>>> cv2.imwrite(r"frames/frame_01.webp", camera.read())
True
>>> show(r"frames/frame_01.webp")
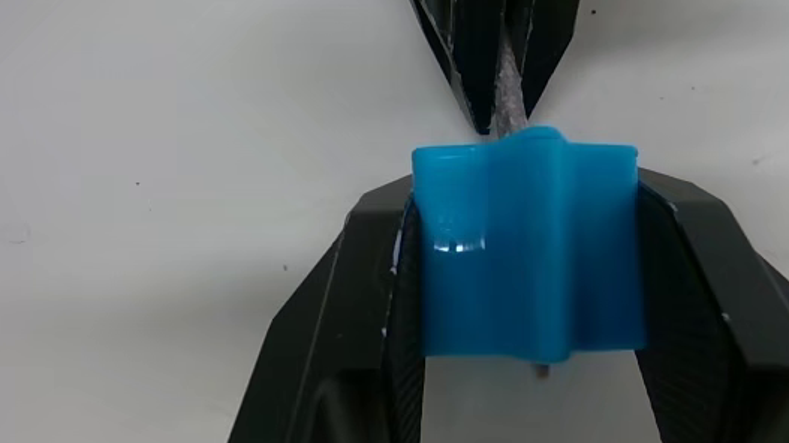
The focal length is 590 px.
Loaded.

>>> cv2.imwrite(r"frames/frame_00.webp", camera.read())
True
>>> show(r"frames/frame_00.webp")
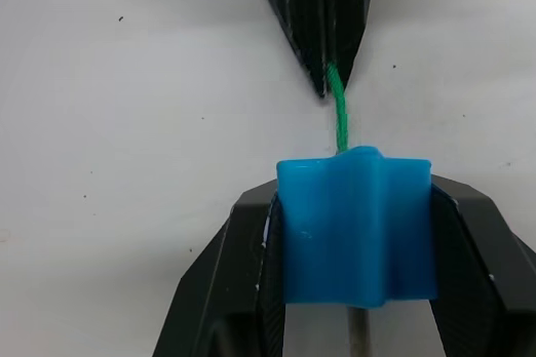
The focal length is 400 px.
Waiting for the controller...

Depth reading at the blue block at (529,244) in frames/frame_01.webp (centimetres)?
7.5 centimetres.
